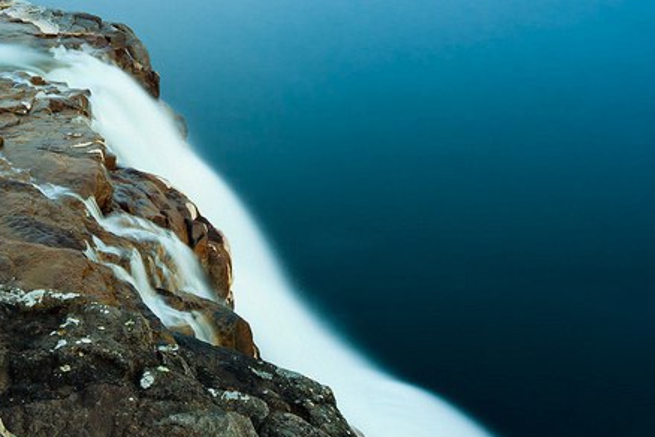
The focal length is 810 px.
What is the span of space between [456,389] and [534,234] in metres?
5.30

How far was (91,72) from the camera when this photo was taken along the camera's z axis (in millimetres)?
15895

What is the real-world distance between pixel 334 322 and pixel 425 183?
20.2 ft

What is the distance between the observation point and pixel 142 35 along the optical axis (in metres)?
30.0

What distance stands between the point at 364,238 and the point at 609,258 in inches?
177

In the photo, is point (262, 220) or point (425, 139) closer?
point (262, 220)

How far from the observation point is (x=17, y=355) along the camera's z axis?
4.79 meters

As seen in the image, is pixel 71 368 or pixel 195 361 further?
pixel 195 361

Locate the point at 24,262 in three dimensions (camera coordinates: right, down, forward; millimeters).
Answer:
(-2900, 450, 7550)

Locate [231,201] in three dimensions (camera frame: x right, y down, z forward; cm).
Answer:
(-207, -37, 1731)

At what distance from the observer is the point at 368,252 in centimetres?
1651

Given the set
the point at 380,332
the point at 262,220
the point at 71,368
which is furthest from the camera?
the point at 262,220

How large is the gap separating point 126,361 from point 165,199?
6.56m

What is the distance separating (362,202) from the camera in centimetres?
1842

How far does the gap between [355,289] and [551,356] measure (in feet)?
10.6

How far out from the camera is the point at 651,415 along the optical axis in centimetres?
1334

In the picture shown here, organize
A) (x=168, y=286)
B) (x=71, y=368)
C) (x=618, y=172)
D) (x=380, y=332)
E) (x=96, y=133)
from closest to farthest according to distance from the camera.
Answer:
(x=71, y=368)
(x=168, y=286)
(x=96, y=133)
(x=380, y=332)
(x=618, y=172)

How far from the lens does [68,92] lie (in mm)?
13362

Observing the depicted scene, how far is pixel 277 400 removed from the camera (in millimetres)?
5796

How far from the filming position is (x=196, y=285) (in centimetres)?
1081

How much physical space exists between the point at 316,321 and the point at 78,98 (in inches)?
213

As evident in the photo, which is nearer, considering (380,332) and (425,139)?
(380,332)

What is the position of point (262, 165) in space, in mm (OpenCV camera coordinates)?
(-1605, -1292, 19842)
